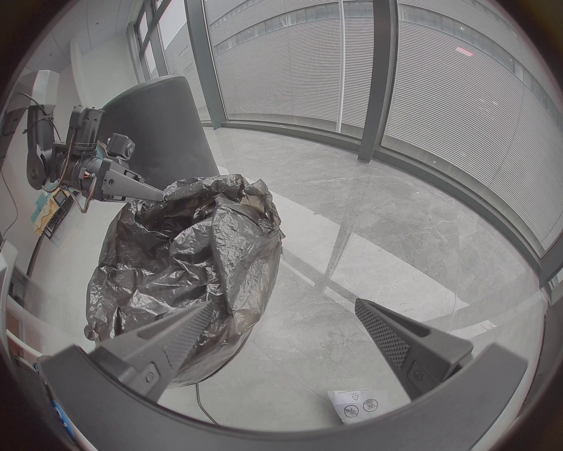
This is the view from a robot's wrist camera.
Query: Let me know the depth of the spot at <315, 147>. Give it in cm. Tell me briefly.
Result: I'd say 79.3 cm.
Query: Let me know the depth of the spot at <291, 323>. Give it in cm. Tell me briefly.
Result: I'd say 28.8 cm.
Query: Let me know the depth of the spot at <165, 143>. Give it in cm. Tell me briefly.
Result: I'd say 29.5 cm.
